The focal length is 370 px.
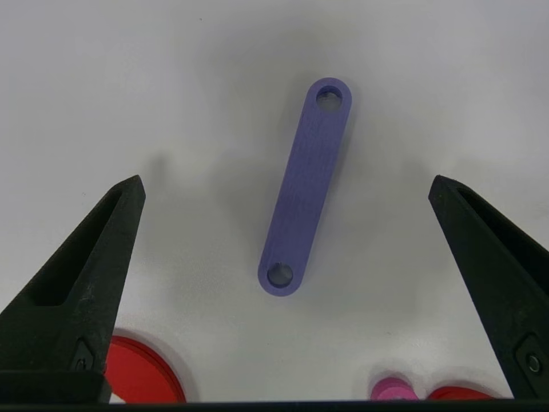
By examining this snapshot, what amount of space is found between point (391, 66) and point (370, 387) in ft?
0.433

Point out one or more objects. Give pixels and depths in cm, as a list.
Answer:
- short purple hole-ended strip [304, 186]: 14.4 cm

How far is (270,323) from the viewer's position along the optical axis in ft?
0.502

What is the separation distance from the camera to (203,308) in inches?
6.08

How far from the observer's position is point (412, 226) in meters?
0.152

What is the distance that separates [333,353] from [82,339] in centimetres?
10.5

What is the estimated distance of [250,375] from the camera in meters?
0.153

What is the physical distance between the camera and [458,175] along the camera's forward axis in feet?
0.500

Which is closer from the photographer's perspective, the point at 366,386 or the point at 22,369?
the point at 22,369

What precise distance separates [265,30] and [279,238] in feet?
0.296

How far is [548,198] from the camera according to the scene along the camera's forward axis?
0.150 metres

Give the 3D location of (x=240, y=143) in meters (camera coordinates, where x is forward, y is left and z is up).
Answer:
(0.157, 0.015, 0.027)

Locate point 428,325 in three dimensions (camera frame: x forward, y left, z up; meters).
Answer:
(0.150, -0.062, -0.048)

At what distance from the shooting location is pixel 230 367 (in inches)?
6.02

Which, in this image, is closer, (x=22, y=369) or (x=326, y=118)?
(x=22, y=369)

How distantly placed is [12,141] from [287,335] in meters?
0.150

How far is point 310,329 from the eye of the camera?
0.499ft

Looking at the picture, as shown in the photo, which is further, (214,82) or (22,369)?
(214,82)
